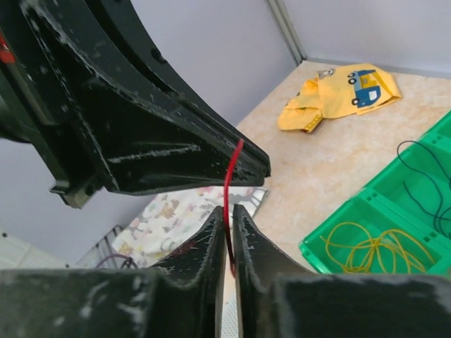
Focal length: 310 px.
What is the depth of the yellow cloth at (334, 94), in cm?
66.3
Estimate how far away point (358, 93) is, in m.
0.670
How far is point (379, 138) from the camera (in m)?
0.581
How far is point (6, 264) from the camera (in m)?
0.416
